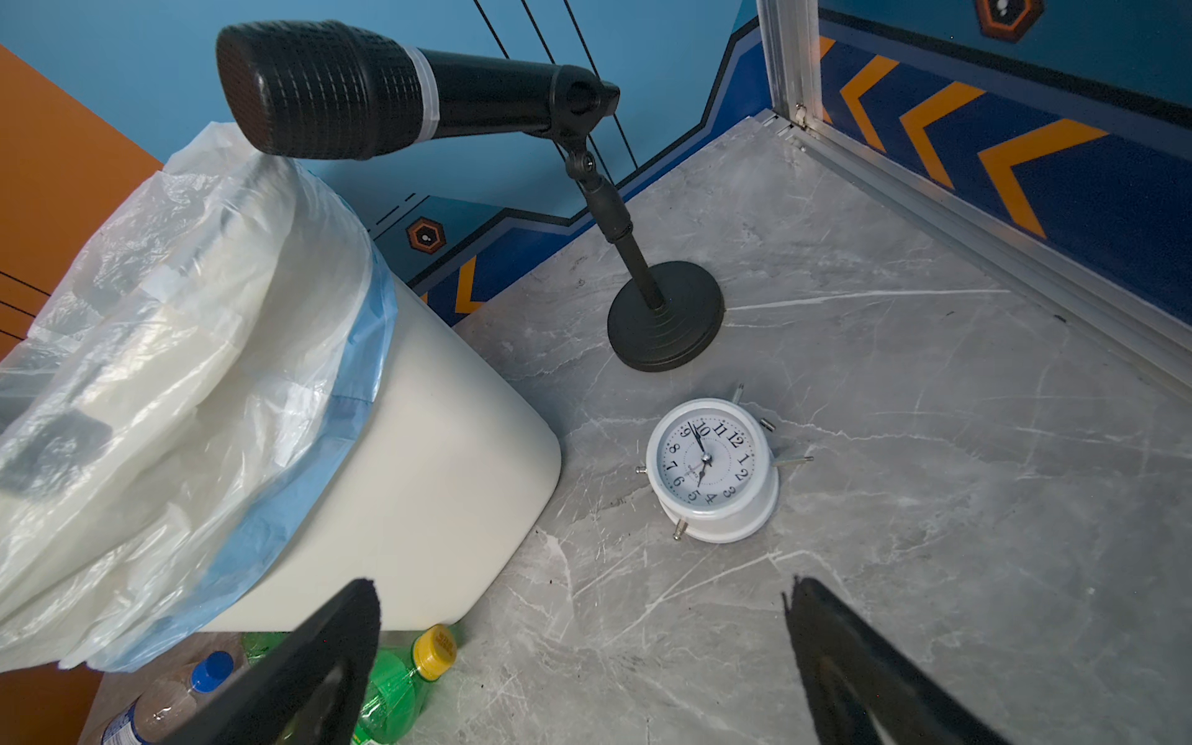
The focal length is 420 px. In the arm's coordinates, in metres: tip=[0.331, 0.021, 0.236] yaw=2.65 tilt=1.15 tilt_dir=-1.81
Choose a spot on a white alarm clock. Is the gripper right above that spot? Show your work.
White alarm clock: pixel (706, 467)
Spot straight below the gripper: (755, 649)
Offset right in the picture ≈ -0.003 m
Offset up in the picture ≈ 0.096 m
Picture right, in the arm's axes = (cos(yaw), sin(yaw)) = (cos(2.65), sin(2.65)) = (-0.882, 0.472)
Picture up, in the arm's axes = (-sin(yaw), cos(yaw)) = (-0.472, -0.882)
Move = offset right × picture right + offset up × picture up = -0.003 × (-0.882, 0.472) + 0.096 × (-0.472, -0.882) = (-0.043, -0.086) m
Goal = tip + move = (0.331, 0.021) + (-0.043, -0.086) = (0.288, -0.065) m
Distance to move = √((-0.043)² + (-0.086)²) = 0.096 m
Lined up (within 0.02 m)? 0.096 ≥ 0.02, so no
